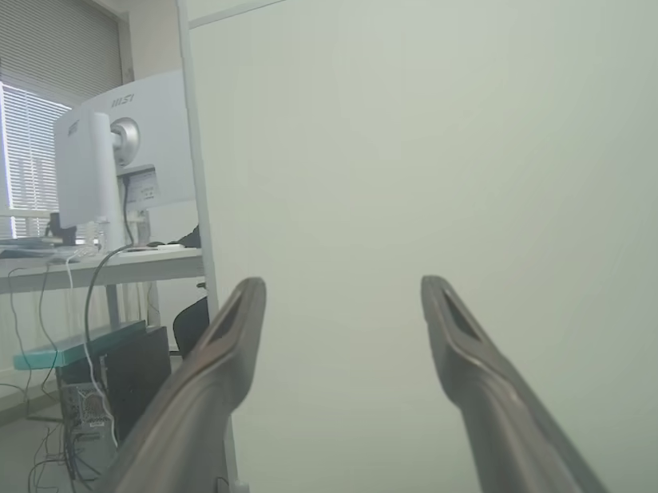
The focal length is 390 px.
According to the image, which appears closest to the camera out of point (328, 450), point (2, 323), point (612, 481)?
point (612, 481)

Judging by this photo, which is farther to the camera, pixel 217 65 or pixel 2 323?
pixel 2 323

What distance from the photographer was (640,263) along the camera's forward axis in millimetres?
619

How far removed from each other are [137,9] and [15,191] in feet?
5.375

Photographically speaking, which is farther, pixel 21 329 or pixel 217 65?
pixel 21 329

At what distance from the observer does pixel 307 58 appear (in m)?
0.787

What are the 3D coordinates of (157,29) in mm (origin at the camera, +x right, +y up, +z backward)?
(-1236, 1573, -2909)

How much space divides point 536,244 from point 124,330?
1.445m

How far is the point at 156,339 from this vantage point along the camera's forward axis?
1786 millimetres

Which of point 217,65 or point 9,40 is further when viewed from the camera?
point 9,40

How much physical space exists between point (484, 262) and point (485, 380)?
67.8 centimetres

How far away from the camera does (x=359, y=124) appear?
29.97 inches

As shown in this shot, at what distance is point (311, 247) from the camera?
2.634 ft

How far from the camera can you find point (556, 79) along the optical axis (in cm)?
65.3

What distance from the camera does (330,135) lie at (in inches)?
30.66

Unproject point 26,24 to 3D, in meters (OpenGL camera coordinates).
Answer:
(-1.738, 1.281, -2.302)

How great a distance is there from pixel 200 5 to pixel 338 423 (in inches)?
36.58

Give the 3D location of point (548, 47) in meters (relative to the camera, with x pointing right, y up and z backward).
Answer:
(0.374, 0.342, -0.655)

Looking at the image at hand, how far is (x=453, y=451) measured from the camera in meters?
0.723

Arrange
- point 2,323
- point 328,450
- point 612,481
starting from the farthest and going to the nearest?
point 2,323 > point 328,450 > point 612,481

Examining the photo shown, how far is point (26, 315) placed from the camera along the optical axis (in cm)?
216.0

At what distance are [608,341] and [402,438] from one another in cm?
41.5

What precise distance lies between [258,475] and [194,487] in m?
0.940
